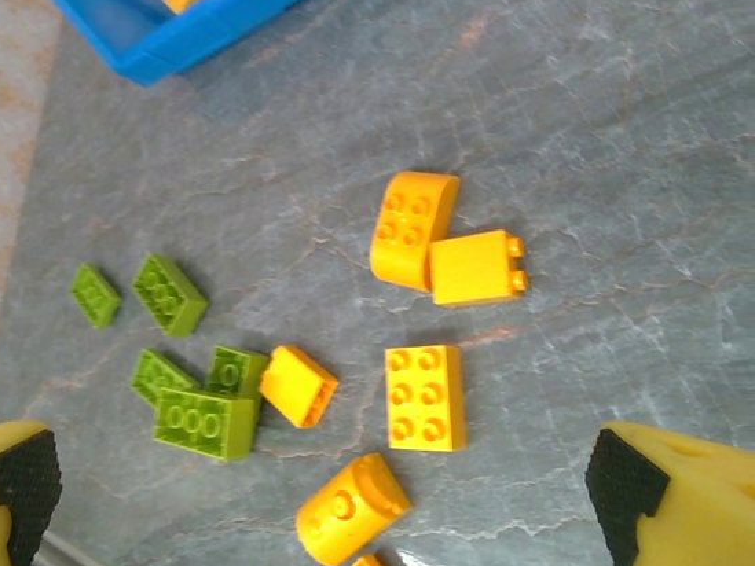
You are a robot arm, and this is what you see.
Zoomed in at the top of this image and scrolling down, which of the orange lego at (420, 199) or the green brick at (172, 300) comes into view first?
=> the orange lego
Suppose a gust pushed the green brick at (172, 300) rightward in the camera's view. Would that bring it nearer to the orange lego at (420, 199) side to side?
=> yes
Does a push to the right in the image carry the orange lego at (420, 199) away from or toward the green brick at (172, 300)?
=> away from
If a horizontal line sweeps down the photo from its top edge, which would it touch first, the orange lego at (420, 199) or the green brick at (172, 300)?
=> the orange lego
